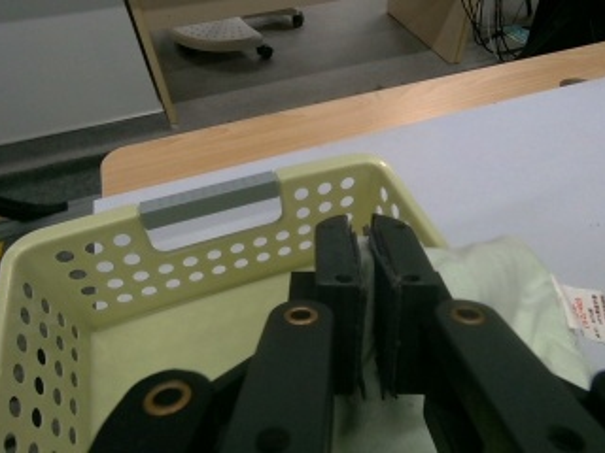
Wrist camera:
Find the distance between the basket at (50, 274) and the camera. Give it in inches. 8.9
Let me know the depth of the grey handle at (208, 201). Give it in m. 0.235
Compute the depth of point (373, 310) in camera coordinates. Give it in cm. 9.3
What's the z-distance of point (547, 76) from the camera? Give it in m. 0.499
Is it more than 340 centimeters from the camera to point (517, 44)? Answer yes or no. No
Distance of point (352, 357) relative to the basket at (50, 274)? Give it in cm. 20.8
